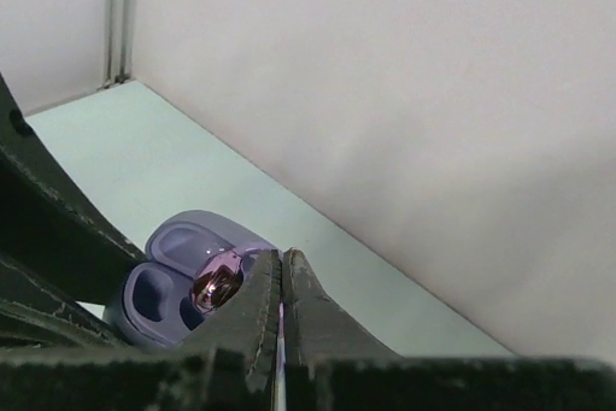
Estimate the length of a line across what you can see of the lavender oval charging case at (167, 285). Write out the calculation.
True span ≈ 4.6 cm
Edges: (122, 331), (232, 221)
Apparent span = sqrt((232 - 122)^2 + (331 - 221)^2) = 156 px
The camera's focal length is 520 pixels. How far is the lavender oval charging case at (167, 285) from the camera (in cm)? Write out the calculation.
Distance = focal length * true span / apparent span = 520 * 4.6 / 156 = 15.3 cm
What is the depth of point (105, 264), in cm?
16.1
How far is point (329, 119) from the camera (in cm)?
64.3
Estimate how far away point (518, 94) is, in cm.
50.0
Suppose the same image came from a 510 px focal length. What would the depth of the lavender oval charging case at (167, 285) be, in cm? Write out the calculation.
Distance = focal length * true span / apparent span = 510 * 4.6 / 156 = 15.0 cm
